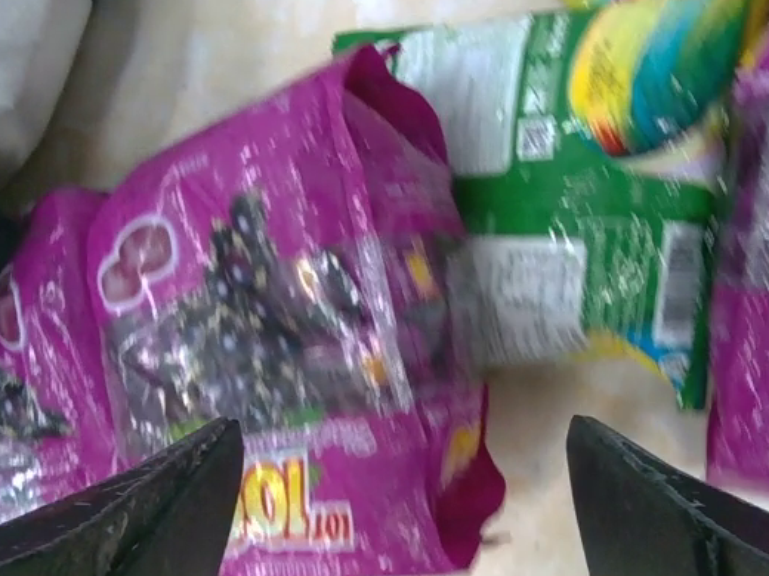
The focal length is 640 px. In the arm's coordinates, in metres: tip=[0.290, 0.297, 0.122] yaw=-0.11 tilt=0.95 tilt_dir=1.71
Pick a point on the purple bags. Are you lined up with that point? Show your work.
Purple bags: pixel (266, 324)
Spot straight below the gripper: (447, 419)
Error right in the picture ~ -0.052 m
Error up in the picture ~ 0.027 m
Picture right, in the arm's axes = (cos(yaw), sin(yaw)) = (cos(-0.11), sin(-0.11)) = (0.994, -0.110)
Picture up, in the arm's axes = (-sin(yaw), cos(yaw)) = (0.110, 0.994)
Move = error right * picture right + error up * picture up = -0.052 * (0.994, -0.110) + 0.027 * (0.110, 0.994) = (-0.049, 0.033) m
Target = tip + move = (0.290, 0.297) + (-0.049, 0.033) = (0.241, 0.330) m
Length of the move = sqrt((-0.049)**2 + 0.033**2) = 0.059 m
Lined up (within 0.02 m)? 0.059 >= 0.02, so no
